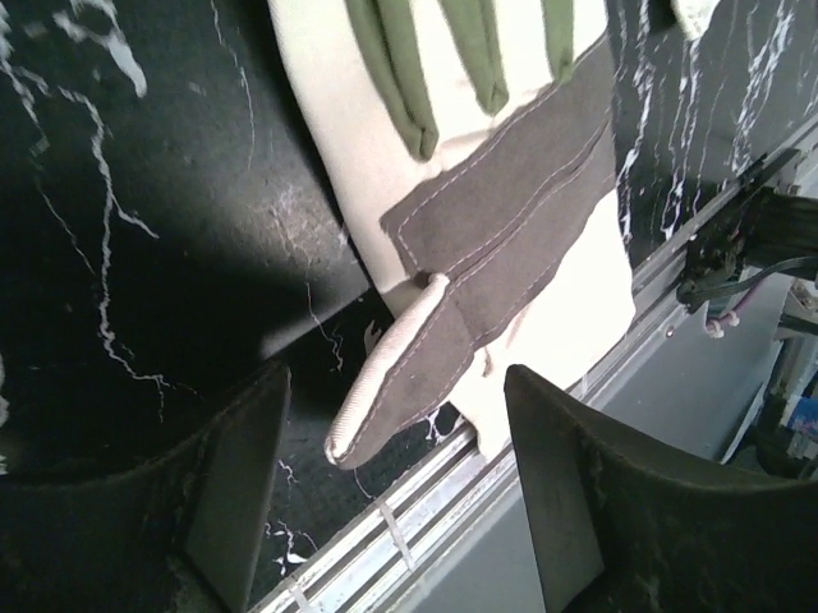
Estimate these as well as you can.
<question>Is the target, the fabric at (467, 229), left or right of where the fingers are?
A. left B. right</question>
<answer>B.</answer>
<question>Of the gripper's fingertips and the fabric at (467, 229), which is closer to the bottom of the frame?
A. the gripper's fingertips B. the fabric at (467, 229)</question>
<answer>A.</answer>
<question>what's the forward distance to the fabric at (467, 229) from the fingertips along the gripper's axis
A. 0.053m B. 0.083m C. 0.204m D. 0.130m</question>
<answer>A.</answer>
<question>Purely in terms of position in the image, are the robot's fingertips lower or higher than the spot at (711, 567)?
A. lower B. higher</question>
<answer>B.</answer>
